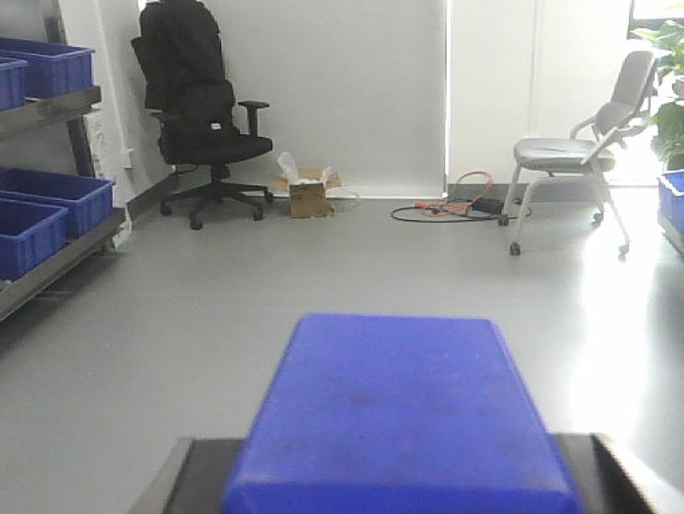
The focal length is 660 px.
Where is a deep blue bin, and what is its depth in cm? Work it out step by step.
Location: (403, 506)
Edge pixels: (230, 479), (569, 479)
Span in pixels = 569 - 230 = 339 px
Actual span ≈ 3.9 cm
Distance from the camera = focal length * actual span / span in pixels = 660 * 3.9 / 339 = 7.6 cm
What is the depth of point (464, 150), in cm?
362.7
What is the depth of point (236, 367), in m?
2.14
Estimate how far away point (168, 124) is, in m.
3.35
